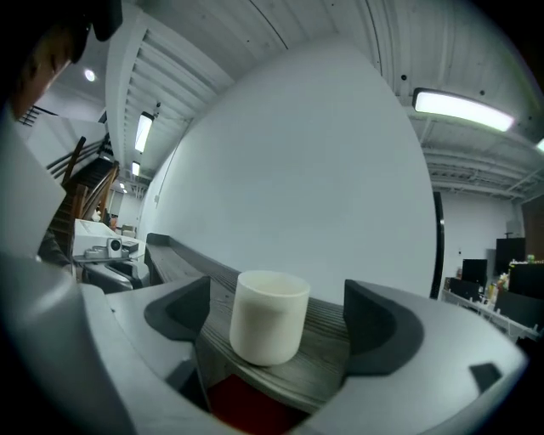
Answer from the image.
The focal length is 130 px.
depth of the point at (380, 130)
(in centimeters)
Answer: About 19.4 cm from the camera.
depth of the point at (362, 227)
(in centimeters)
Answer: About 19.1 cm from the camera.
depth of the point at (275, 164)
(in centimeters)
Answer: About 32.1 cm from the camera.
